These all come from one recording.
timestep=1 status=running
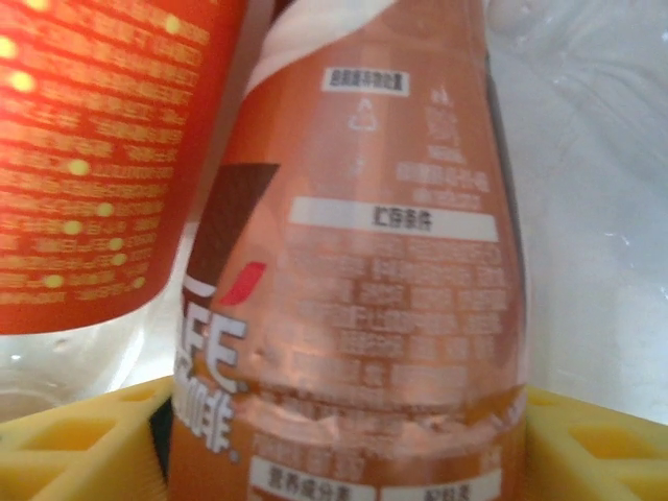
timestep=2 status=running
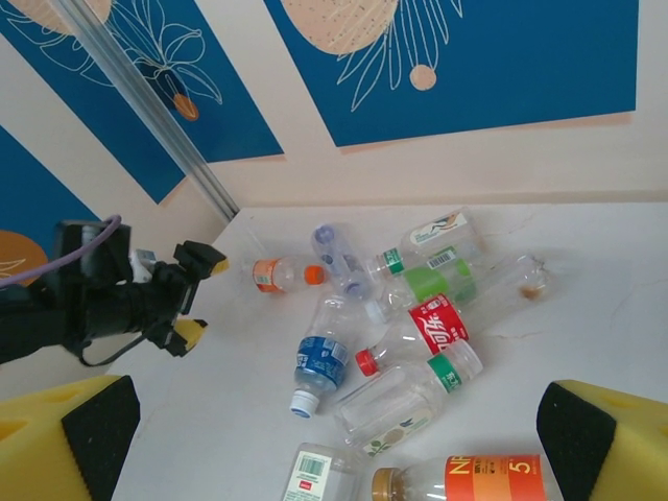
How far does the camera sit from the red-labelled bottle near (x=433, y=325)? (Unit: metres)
It's roughly 0.45 metres from the lens.
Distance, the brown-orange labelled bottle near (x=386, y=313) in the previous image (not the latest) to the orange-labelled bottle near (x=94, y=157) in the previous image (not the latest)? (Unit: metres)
Around 0.04 metres.
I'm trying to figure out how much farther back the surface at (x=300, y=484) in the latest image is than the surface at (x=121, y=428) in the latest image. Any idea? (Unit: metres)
My estimate is 0.29 metres.
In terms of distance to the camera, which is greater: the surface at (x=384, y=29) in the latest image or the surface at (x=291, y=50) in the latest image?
That would be the surface at (x=291, y=50) in the latest image.
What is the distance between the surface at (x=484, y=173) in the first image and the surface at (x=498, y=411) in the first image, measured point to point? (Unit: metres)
It comes to 0.03 metres.
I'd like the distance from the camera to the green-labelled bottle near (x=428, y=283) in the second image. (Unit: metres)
Somewhere near 0.50 metres.
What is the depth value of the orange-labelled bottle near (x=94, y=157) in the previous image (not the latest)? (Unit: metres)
It's about 0.06 metres away.
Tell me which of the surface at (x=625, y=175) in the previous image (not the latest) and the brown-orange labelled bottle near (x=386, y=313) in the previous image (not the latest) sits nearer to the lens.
The brown-orange labelled bottle near (x=386, y=313) in the previous image (not the latest) is nearer.
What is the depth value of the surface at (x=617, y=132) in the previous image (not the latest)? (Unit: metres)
About 0.09 metres.
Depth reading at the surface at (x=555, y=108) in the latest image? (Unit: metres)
Maybe 0.49 metres.
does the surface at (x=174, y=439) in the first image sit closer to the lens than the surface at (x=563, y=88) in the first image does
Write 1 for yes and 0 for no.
1
